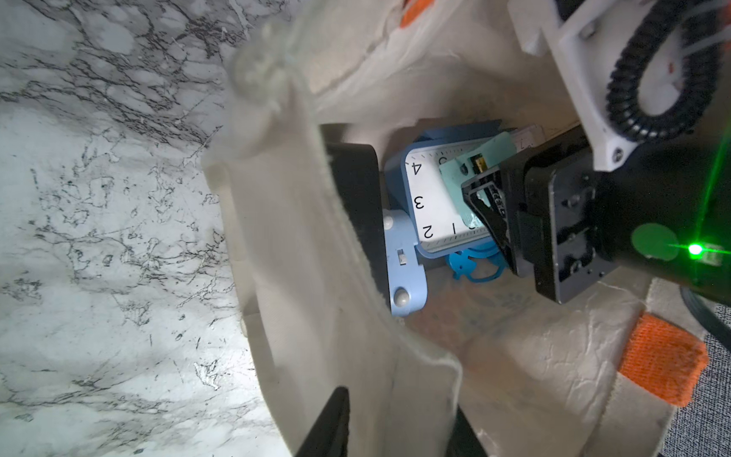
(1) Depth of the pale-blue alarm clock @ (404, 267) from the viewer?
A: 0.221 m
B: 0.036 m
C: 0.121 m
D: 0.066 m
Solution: A
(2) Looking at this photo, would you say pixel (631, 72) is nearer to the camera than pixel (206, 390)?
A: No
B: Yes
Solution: B
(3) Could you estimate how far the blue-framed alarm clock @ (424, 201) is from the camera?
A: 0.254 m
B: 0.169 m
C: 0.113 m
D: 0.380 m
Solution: A
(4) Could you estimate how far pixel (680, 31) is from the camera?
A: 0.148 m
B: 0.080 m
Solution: B
